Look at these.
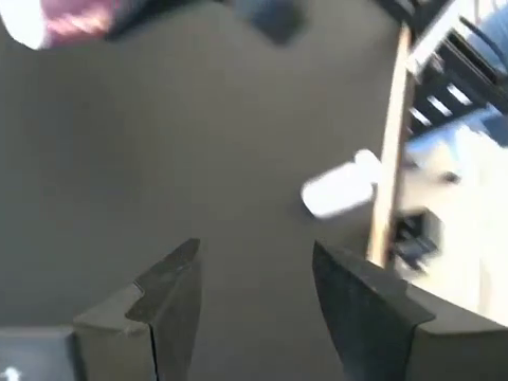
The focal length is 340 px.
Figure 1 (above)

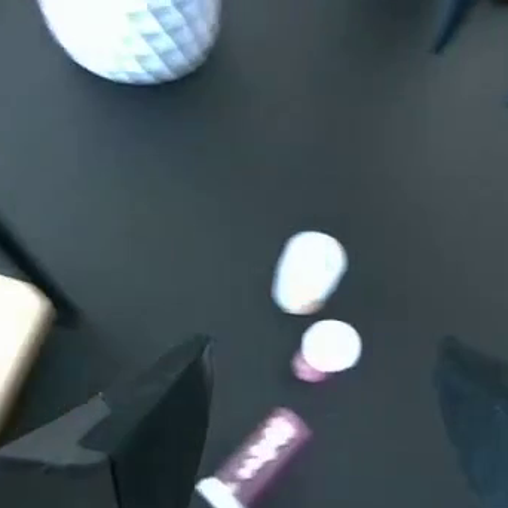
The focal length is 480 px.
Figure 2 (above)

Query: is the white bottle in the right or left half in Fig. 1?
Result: right
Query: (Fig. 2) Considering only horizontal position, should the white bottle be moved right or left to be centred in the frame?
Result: right
